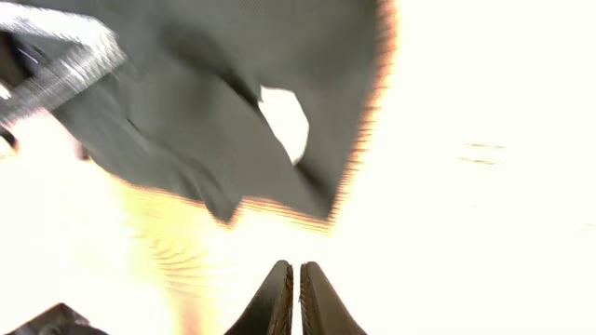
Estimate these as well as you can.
Question: Going by depth from the camera, is the spot at (139,36) the nearer one relative to the spot at (579,270)?
Answer: No

Question: Could you check if the spot at (391,200) is closer to the camera than 40 cm?
Answer: Yes

Question: Out of the spot at (239,172) and the spot at (396,232), which is closer in?
Answer: The spot at (396,232)

Question: I'm wondering how far the spot at (139,36) is from the spot at (391,200).
Answer: About 27.5 cm

Question: Camera-to-spot at (58,223) range?
Answer: About 63.6 cm

Question: Checking: how far is the spot at (352,114) from my camera right now?
Answer: About 22.7 cm

Question: Give an estimate of the distance between the spot at (58,223) and the spot at (579,270).
Answer: About 81.6 cm

